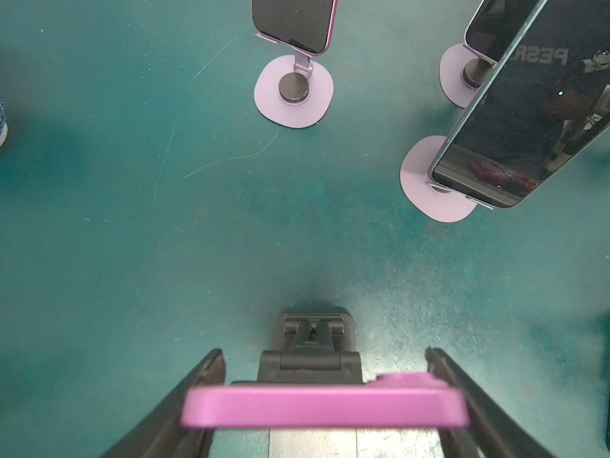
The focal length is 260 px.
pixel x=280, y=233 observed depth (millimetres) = 246
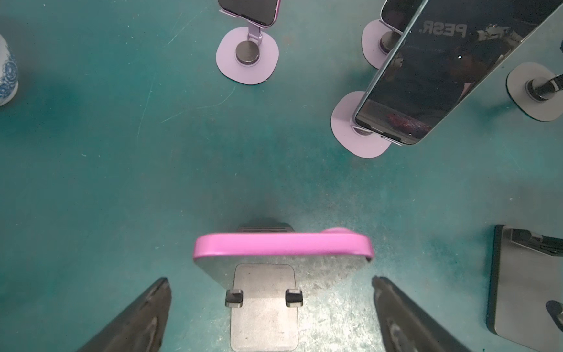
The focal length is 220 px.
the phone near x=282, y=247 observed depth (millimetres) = 77
